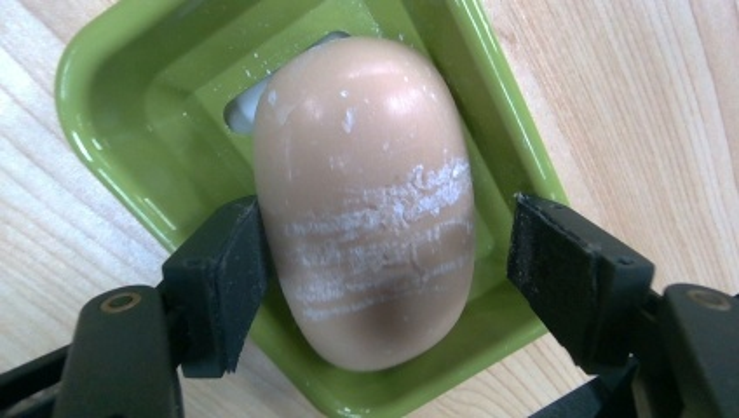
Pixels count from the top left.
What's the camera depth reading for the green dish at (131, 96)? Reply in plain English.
It's roughly 93 mm from the lens.
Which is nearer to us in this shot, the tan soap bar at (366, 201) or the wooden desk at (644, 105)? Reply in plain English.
The tan soap bar, it seems.
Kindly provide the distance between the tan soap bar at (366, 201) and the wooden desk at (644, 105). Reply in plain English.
I'd say 112 mm.
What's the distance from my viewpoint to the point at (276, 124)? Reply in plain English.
Close to 75 mm.
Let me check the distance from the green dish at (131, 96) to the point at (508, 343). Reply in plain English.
Estimated: 120 mm.
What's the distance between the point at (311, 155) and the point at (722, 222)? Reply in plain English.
About 164 mm, straight-line.
